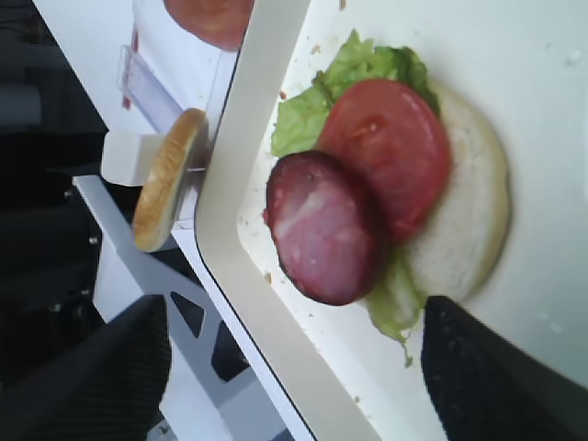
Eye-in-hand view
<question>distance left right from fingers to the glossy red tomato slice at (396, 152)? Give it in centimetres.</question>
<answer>Right by 3.4 centimetres</answer>
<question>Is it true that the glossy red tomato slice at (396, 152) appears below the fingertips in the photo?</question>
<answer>No</answer>
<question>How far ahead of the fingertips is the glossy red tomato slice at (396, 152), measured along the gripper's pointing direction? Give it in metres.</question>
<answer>0.046 metres</answer>
